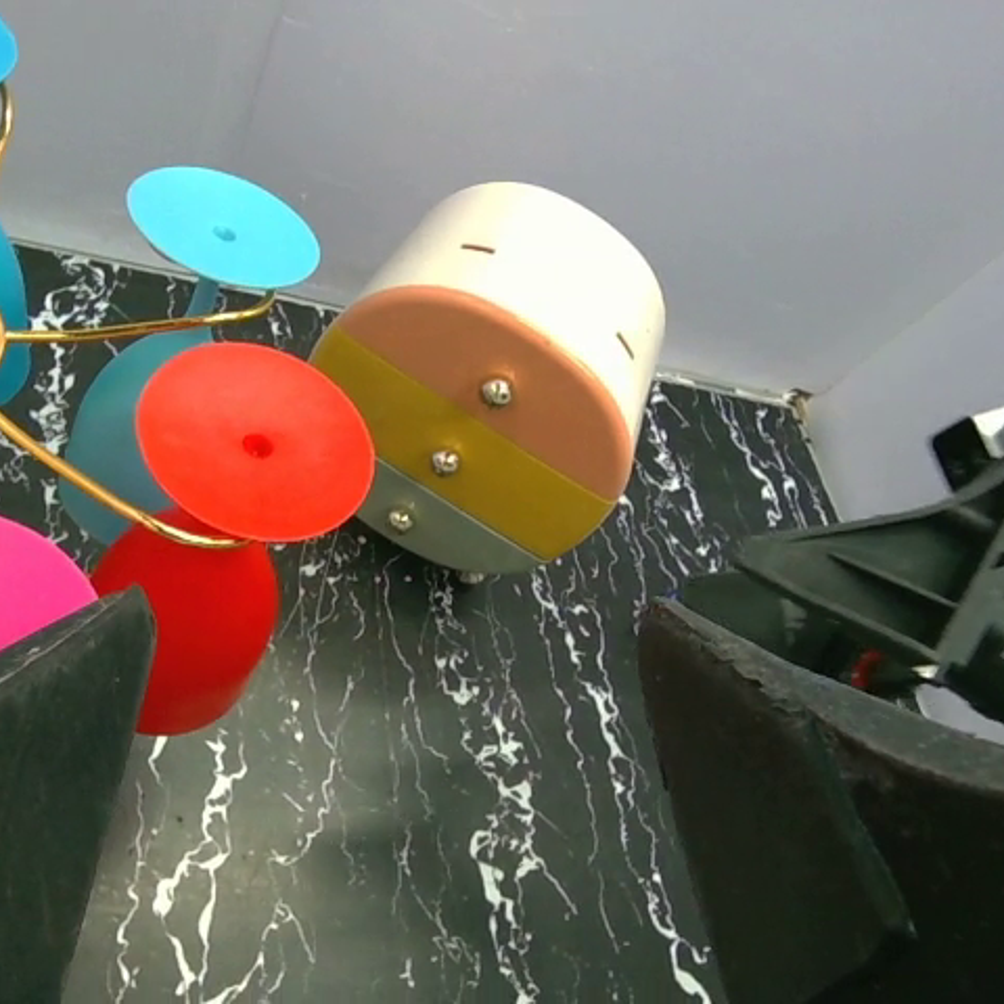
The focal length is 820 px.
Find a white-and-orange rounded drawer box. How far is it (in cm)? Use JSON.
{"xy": [492, 356], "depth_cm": 50.1}
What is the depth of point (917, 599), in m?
0.314
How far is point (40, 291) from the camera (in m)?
0.673
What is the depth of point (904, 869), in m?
0.070
